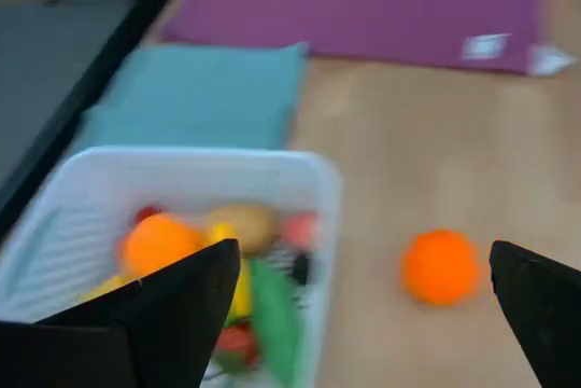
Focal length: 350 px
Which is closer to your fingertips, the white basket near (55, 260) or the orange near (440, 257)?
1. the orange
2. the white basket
1
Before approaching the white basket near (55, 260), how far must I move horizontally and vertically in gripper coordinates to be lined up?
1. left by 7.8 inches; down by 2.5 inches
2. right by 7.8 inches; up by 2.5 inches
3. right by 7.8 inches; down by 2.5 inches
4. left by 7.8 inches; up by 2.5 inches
1
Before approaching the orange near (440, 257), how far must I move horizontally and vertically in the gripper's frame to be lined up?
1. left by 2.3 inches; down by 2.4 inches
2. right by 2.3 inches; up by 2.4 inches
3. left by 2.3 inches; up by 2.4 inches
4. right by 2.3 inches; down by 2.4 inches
4
